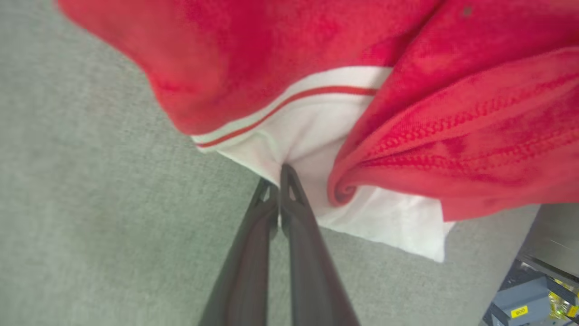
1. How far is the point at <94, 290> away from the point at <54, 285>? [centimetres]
Straight line: 2.2 cm.
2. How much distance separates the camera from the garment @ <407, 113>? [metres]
The depth is 0.090 m.
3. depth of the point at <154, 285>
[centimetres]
About 10.6 cm from the camera.
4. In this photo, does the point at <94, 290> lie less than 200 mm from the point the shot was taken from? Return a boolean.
true
